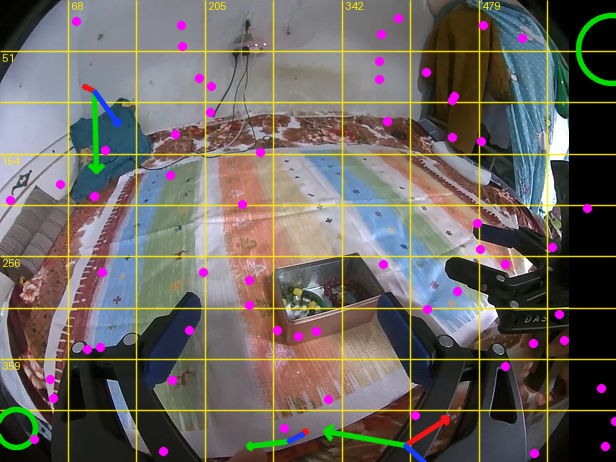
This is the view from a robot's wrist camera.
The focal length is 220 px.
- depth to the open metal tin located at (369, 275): 11.8 inches
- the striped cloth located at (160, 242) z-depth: 16.2 inches
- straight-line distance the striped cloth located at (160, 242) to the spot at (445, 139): 57.7 inches
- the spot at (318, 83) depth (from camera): 37.6 inches
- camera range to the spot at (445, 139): 38.4 inches
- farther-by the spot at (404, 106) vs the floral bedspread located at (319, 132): 5.7 inches
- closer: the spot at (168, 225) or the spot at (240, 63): The spot at (168, 225)
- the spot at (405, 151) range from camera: 37.0 inches
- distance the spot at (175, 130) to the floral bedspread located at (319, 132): 28.0 inches
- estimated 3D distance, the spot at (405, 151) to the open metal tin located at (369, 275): 36.7 inches
